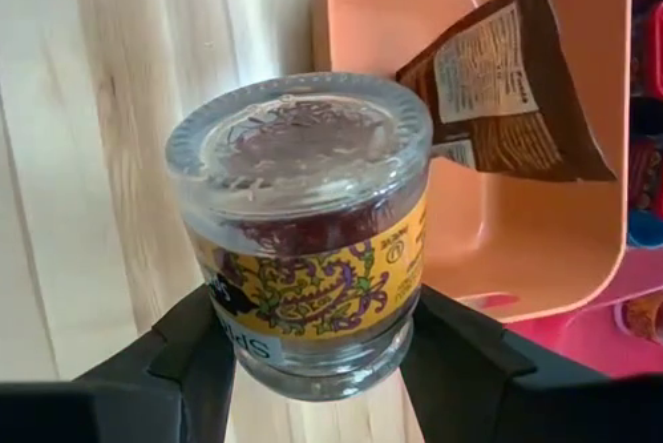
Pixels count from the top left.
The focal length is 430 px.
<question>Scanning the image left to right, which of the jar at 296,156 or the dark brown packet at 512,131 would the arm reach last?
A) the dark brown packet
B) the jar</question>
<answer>A</answer>
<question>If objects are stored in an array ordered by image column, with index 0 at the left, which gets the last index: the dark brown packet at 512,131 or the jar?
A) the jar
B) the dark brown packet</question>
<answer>B</answer>
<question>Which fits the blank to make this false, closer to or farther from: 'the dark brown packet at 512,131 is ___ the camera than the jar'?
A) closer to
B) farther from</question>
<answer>A</answer>
